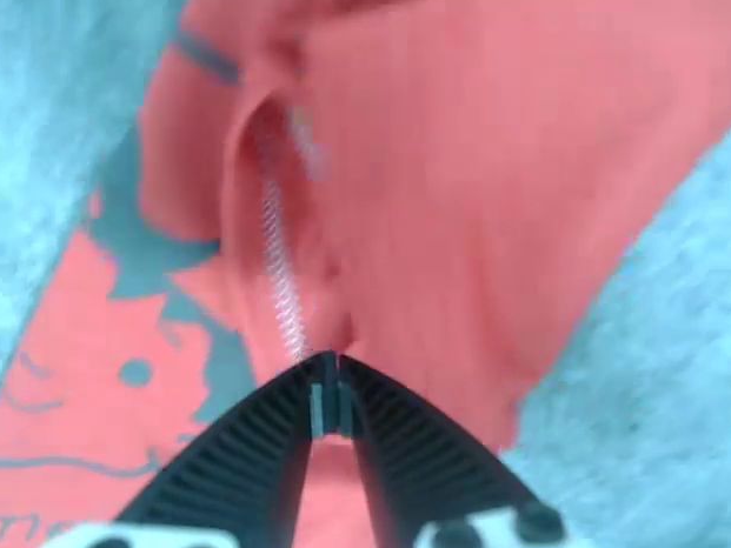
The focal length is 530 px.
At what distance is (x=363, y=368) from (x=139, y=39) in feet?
0.296

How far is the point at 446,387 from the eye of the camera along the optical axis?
0.155 meters

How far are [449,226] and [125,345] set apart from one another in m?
0.098

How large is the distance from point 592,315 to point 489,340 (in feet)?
0.111

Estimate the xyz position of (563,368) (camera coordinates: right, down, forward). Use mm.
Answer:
(61, 29, 165)

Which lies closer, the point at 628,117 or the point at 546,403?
the point at 628,117

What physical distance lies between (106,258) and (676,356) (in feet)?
0.555

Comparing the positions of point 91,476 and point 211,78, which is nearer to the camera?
point 211,78

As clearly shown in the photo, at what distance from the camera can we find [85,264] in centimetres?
14.3

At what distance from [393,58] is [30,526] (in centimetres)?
19.4

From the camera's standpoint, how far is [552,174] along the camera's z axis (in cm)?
13.8

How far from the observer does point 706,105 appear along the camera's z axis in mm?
132

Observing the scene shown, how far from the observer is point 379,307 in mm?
143

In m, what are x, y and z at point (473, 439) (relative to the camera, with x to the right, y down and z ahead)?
(0.020, 0.030, 0.097)

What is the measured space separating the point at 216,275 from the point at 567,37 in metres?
0.105

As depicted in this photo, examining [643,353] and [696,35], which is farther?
[643,353]

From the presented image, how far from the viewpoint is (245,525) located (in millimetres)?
81

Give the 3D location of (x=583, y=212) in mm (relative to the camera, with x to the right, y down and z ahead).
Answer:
(58, -17, 142)

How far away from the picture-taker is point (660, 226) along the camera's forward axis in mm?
146

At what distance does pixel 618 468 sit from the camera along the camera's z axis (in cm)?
18.4

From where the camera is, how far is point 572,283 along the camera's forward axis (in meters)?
0.151
